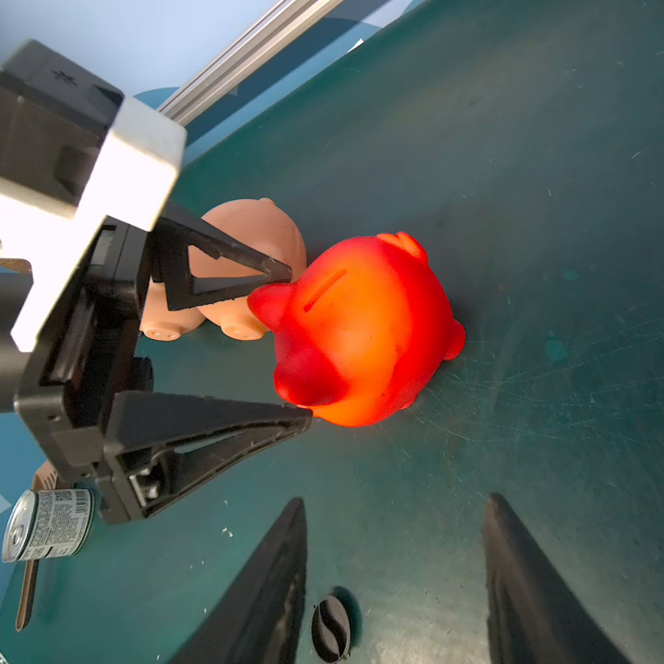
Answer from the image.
Using a depth slice that isolates whichever of the red piggy bank at column 362, row 323 and the peach piggy bank at column 255, row 222 is nearer, would the slice contain the peach piggy bank at column 255, row 222?
Answer: No.
If this shot were displayed mirrored, like a selfie preview, is the red piggy bank at column 362, row 323 on the right or left of the peach piggy bank at column 255, row 222?
Answer: Left.
If this image were rotated 180 degrees, on which side of the peach piggy bank at column 255, row 222 would the red piggy bank at column 362, row 323 be, right or left?
Answer: Left.
If the peach piggy bank at column 255, row 222 and the red piggy bank at column 362, row 323 were lined up directly in front of the lens without changing how far each is from it, which would be at least partly hidden, the red piggy bank at column 362, row 323 or the peach piggy bank at column 255, row 222?
Answer: The peach piggy bank.
